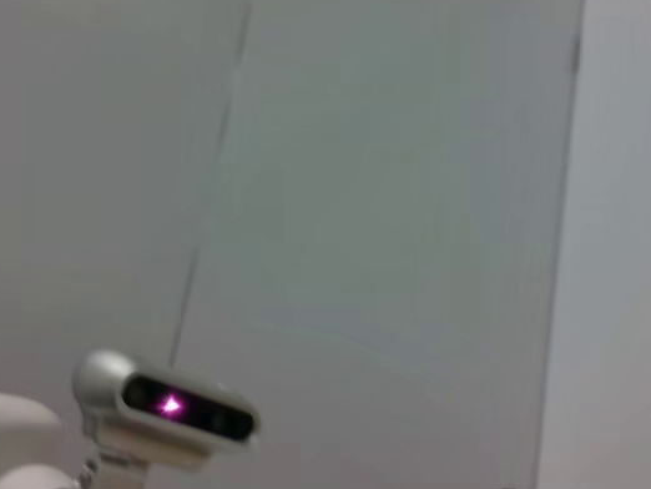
the point at (130, 251) range from camera	682 millimeters
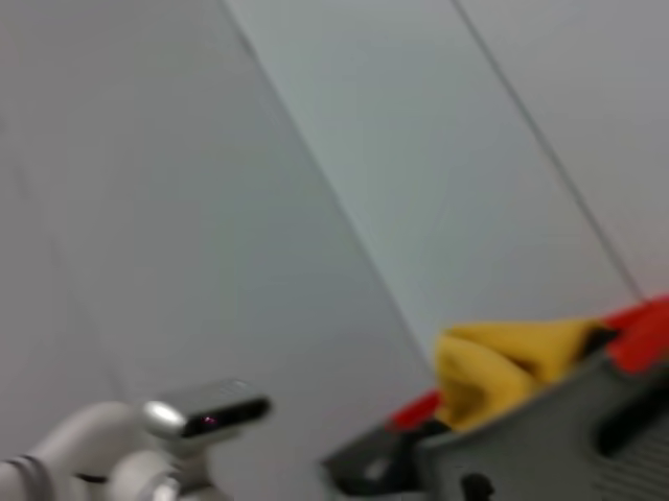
the point at (310, 86) range from camera	908 millimeters
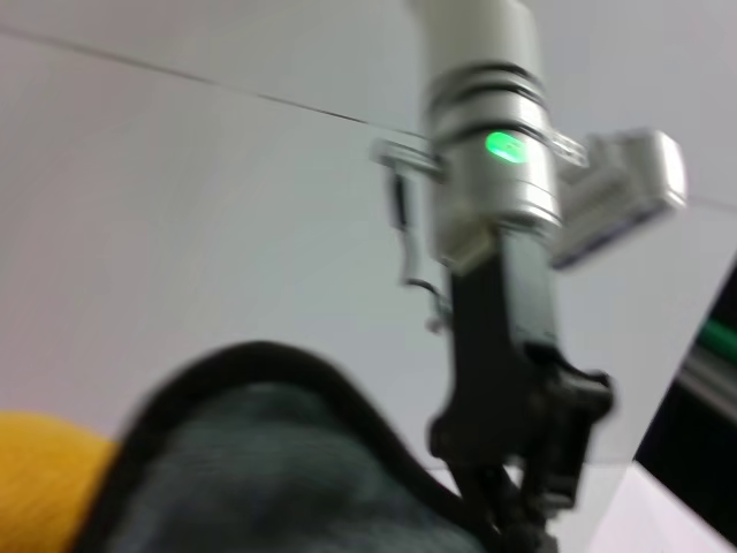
the point at (153, 137) range from camera	549 millimeters
